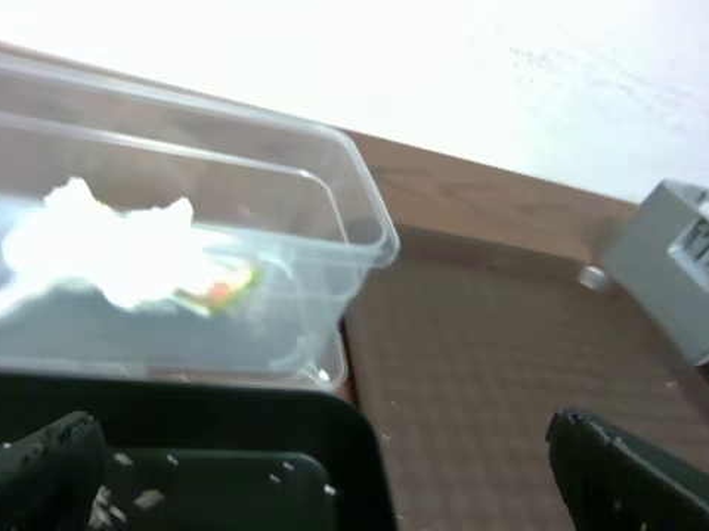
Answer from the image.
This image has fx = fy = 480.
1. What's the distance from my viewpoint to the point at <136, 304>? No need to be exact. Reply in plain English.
Approximately 22 cm.
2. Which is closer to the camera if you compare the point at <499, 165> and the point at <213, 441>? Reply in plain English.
The point at <213, 441> is the nearer one.
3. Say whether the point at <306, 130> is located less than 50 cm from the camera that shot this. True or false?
True.
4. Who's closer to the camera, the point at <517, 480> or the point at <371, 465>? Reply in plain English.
Should be the point at <371, 465>.
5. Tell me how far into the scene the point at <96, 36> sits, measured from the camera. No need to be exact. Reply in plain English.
About 50 cm from the camera.
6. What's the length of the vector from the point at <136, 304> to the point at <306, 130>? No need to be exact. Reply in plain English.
I get 15 cm.
